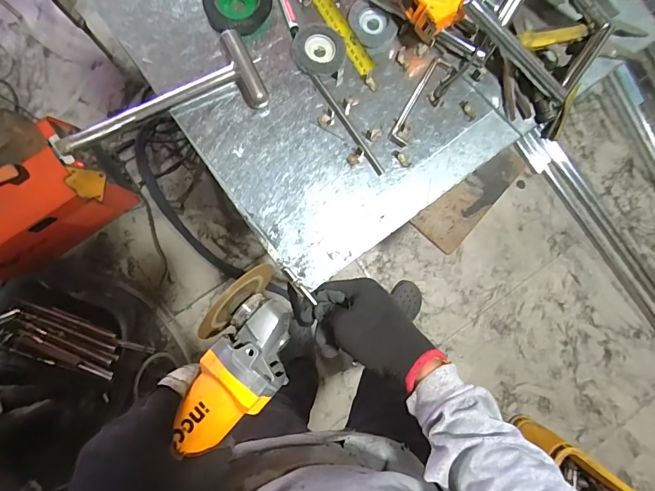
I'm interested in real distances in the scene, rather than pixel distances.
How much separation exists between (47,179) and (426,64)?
94.4 centimetres

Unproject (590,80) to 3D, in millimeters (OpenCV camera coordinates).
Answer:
(351, -220, 517)

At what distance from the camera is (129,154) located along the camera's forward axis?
1.309m

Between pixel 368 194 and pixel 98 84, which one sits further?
pixel 98 84

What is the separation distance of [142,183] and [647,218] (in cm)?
182.8

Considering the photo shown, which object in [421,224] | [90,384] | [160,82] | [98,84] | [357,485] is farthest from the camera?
[98,84]

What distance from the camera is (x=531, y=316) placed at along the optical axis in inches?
55.61

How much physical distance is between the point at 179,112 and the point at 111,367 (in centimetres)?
90.9

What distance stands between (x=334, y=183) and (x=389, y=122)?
0.105 metres

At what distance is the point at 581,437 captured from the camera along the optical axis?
55.67 inches

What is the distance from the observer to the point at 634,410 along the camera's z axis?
1.430 m

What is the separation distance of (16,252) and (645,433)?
2.140 meters

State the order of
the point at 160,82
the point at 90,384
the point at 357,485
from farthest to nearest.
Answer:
the point at 90,384
the point at 160,82
the point at 357,485

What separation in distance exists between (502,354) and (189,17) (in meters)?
1.381

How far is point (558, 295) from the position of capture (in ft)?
4.663

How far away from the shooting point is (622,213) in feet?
4.795

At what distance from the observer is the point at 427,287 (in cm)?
138.6

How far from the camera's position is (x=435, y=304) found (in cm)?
138.4

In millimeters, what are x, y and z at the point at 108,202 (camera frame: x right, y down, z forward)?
(-663, -130, 1186)

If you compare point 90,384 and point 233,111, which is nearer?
point 233,111

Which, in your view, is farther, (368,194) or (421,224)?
(421,224)

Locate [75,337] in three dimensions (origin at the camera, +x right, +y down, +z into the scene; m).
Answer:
(-0.719, 0.261, 1.121)

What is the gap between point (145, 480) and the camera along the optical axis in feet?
1.035
